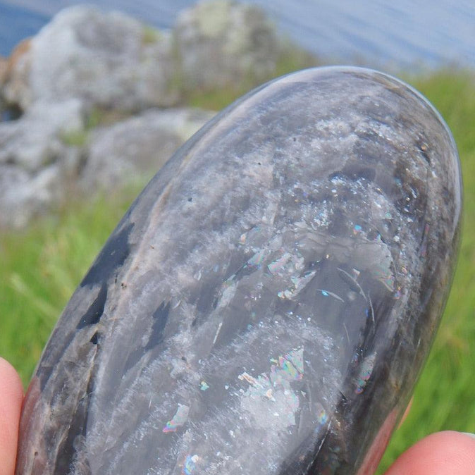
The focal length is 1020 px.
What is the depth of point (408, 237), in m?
1.136
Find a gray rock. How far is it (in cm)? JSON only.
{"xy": [95, 62], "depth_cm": 487.0}
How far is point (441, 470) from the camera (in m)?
1.222
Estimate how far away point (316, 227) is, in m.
1.119
